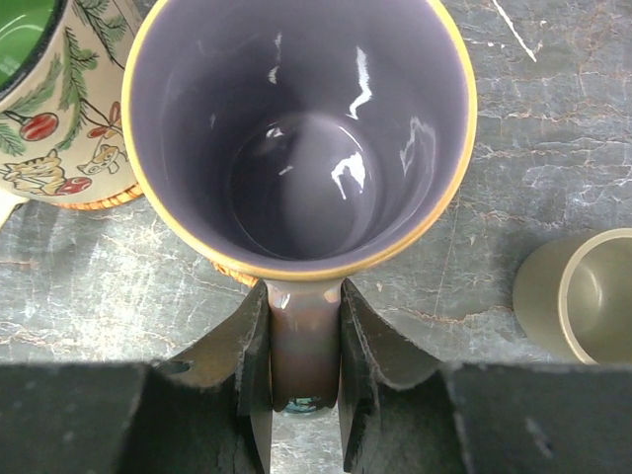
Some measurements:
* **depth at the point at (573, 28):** 248mm
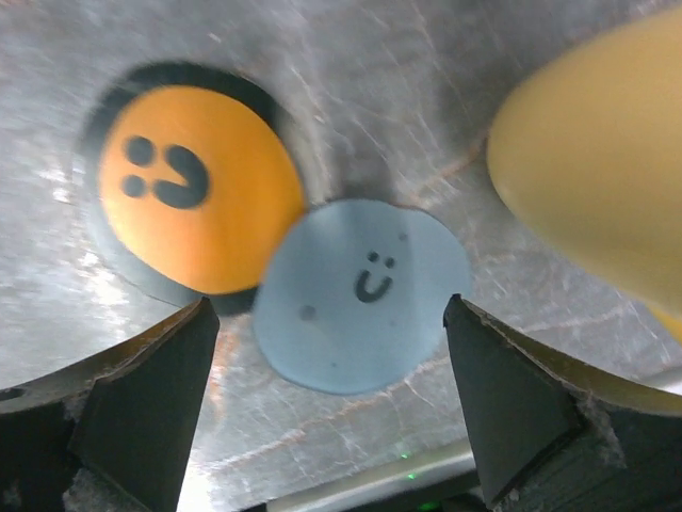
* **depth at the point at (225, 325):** 178mm
